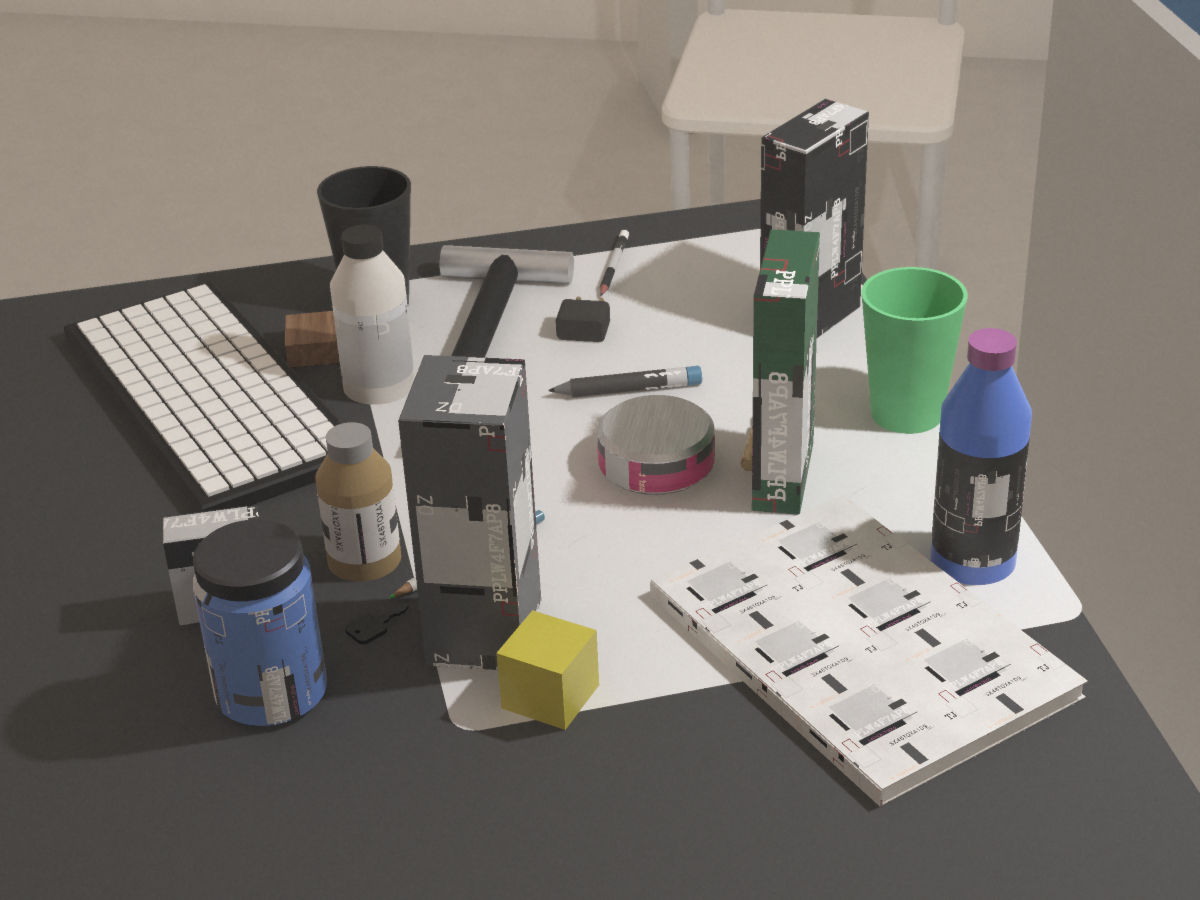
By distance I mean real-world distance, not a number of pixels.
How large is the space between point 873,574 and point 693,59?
6.491ft

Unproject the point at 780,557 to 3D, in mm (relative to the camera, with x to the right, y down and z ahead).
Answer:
(121, 72, 1339)

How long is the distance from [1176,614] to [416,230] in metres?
2.242

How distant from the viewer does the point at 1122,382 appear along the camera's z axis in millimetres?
1728

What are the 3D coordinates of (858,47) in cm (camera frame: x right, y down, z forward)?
(41.3, -64.3, 318.4)

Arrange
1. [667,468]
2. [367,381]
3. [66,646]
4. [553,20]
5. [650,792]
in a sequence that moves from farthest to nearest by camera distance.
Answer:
[553,20], [367,381], [667,468], [66,646], [650,792]

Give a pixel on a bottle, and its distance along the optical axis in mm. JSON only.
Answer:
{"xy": [981, 465], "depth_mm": 1274}

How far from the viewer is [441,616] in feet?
4.120

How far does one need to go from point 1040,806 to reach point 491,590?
35.4 cm

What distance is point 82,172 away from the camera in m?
3.946

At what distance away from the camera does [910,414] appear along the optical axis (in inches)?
57.67

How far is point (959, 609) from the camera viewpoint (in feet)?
4.224

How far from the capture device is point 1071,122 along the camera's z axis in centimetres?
175.3

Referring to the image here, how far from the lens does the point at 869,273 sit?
3.509m

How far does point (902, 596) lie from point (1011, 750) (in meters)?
0.141

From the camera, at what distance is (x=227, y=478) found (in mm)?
1434

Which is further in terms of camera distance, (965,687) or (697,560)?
(697,560)

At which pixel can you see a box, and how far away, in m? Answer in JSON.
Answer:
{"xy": [470, 505], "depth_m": 1.202}

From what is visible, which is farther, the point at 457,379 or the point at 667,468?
the point at 667,468
